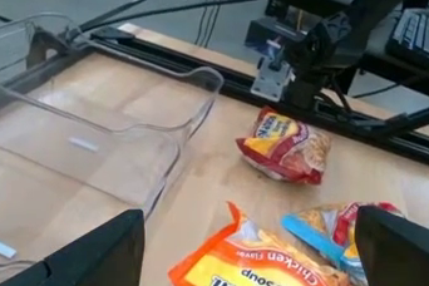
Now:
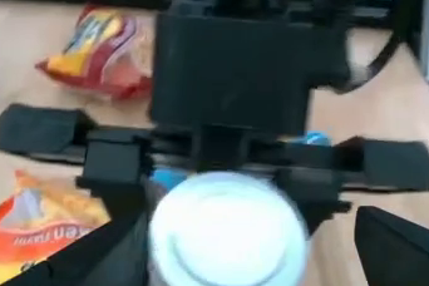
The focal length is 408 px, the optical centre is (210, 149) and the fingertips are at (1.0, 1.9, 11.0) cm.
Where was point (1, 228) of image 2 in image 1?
[229, 241]
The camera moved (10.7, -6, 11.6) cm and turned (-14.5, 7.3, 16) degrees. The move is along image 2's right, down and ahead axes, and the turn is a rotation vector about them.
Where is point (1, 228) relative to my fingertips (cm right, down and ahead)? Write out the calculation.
Match in image 1: (229, 241)
Lens distortion: small
Without the rotation = (229, 241) rotated by (14.5, -7.3, -16) degrees = (187, 136)
Disparity in x = 187 − 1 = 186 px
Pixels from centre = 187 − 210 = -23 px
Depth = (focal length × move right − pixels from centre × move ahead) / disparity = (408 × 10.7 − (-23) × 11.6) / 186 = (4365.6 − (-266.8)) / 186 = 4632.4 / 186 = 24.9 cm
Right of the camera = (x − centre x) × depth / focal length = (1 − 210) × 24.9 / 408 = -12.8 cm
Down from the camera = (y − centre y) × depth / focal length = (228 − 149) × 24.9 / 408 = 4.8 cm
Offset = (right, down, depth) − fingertips = (-12.8, 4.8, 24.9) − (1.0, 1.9, 11.0) = (-13.8, 2.9, 13.9) cm
Between the fingers? no
